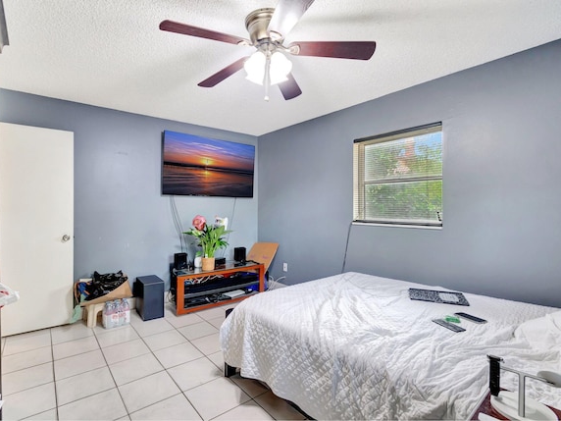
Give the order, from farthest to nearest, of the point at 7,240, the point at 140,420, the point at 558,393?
the point at 7,240 > the point at 140,420 > the point at 558,393

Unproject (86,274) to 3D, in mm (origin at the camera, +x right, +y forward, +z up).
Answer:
(-2160, 3063, -710)

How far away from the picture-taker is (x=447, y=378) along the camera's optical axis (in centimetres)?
115

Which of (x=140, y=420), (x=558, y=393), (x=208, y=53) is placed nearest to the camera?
(x=558, y=393)

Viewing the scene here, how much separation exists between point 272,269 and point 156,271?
1618mm

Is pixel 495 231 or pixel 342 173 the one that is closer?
pixel 495 231

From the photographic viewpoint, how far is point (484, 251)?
2.32 m

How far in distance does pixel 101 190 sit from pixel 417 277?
3.49 meters

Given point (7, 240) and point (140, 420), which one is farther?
point (7, 240)

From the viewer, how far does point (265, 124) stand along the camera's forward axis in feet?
12.7

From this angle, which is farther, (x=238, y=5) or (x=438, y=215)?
(x=438, y=215)

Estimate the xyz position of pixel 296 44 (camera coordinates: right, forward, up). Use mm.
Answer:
(94, 1681, 986)

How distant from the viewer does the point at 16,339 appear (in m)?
2.50

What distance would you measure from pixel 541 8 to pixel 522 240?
1.50 m

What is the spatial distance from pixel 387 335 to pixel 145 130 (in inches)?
135

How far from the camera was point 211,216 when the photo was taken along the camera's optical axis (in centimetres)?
405

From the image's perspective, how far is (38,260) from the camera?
8.77 feet

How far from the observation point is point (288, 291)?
2217 millimetres

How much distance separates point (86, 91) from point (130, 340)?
2.44 metres

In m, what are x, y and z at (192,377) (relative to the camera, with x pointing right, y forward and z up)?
(-0.64, 2.02, -1.21)

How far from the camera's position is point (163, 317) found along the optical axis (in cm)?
309

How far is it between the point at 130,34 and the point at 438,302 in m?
2.81

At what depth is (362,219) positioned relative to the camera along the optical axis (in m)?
3.22
